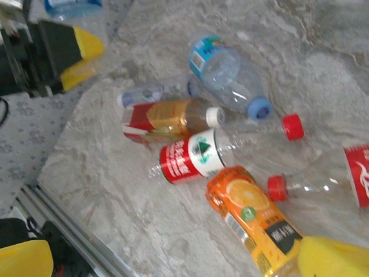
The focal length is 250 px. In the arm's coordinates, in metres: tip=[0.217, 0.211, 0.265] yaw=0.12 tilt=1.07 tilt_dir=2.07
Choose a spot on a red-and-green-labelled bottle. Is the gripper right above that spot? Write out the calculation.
Red-and-green-labelled bottle: at (191, 156)
Going straight down, the gripper lands at: (292, 275)
Gap right in the picture ≈ -0.090 m
Gap up in the picture ≈ 0.152 m
Picture right, in the arm's axes = (cos(yaw), sin(yaw)) = (cos(0.12), sin(0.12)) = (0.993, 0.120)
Picture up, in the arm's axes = (-sin(yaw), cos(yaw)) = (-0.120, 0.993)
Move = gap right × picture right + gap up × picture up = -0.090 × (0.993, 0.120) + 0.152 × (-0.120, 0.993) = (-0.108, 0.140) m
New position = tip + move = (0.217, 0.211) + (-0.108, 0.140) = (0.109, 0.351) m
Distance to move = √((-0.108)² + 0.140²) = 0.177 m
Lined up (within 0.02 m)? 0.177 ≥ 0.02, so no
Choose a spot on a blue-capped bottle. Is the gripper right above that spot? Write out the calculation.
Blue-capped bottle: at (226, 68)
Going straight down, the gripper lands at: (292, 275)
Gap right in the picture ≈ -0.022 m
Gap up in the picture ≈ 0.276 m
Picture right, in the arm's axes = (cos(yaw), sin(yaw)) = (cos(0.12), sin(0.12)) = (0.993, 0.120)
Picture up, in the arm's axes = (-sin(yaw), cos(yaw)) = (-0.120, 0.993)
Move = gap right × picture right + gap up × picture up = -0.022 × (0.993, 0.120) + 0.276 × (-0.120, 0.993) = (-0.055, 0.271) m
New position = tip + move = (0.217, 0.211) + (-0.055, 0.271) = (0.162, 0.482) m
Distance to move = √((-0.055)² + 0.271²) = 0.277 m
Lined up (within 0.02 m)? 0.277 ≥ 0.02, so no
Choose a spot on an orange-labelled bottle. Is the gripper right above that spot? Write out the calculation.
Orange-labelled bottle: at (254, 219)
Going straight down, the gripper lands at: (292, 275)
Gap right in the picture ≈ -0.022 m
Gap up in the picture ≈ 0.056 m
Picture right, in the arm's axes = (cos(yaw), sin(yaw)) = (cos(0.12), sin(0.12)) = (0.993, 0.120)
Picture up, in the arm's axes = (-sin(yaw), cos(yaw)) = (-0.120, 0.993)
Move = gap right × picture right + gap up × picture up = -0.022 × (0.993, 0.120) + 0.056 × (-0.120, 0.993) = (-0.029, 0.053) m
New position = tip + move = (0.217, 0.211) + (-0.029, 0.053) = (0.188, 0.264) m
Distance to move = √((-0.029)² + 0.053²) = 0.060 m
Lined up (within 0.02 m)? 0.060 ≥ 0.02, so no
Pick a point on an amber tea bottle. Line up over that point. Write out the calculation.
Amber tea bottle: at (166, 119)
Going straight down, the gripper lands at: (292, 275)
Gap right in the picture ≈ -0.129 m
Gap up in the picture ≈ 0.229 m
Picture right, in the arm's axes = (cos(yaw), sin(yaw)) = (cos(0.12), sin(0.12)) = (0.993, 0.120)
Picture up, in the arm's axes = (-sin(yaw), cos(yaw)) = (-0.120, 0.993)
Move = gap right × picture right + gap up × picture up = -0.129 × (0.993, 0.120) + 0.229 × (-0.120, 0.993) = (-0.156, 0.212) m
New position = tip + move = (0.217, 0.211) + (-0.156, 0.212) = (0.061, 0.423) m
Distance to move = √((-0.156)² + 0.212²) = 0.263 m
Already lined up (within 0.02 m)? 0.263 ≥ 0.02, so no
